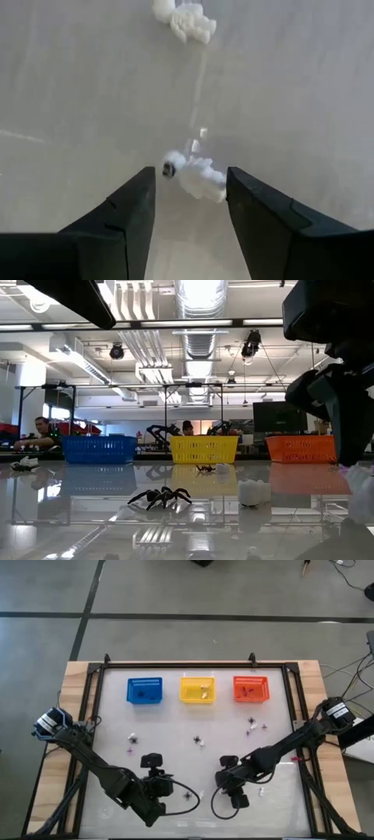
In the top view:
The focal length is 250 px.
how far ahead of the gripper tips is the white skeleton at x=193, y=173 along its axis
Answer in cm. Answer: 1.1
